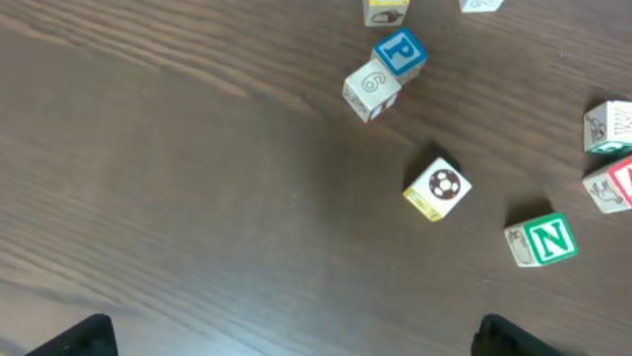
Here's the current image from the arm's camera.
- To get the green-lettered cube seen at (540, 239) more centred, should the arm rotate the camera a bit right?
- yes
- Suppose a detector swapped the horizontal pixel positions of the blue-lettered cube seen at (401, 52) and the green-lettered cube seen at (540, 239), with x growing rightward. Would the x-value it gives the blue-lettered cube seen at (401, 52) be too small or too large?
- too large
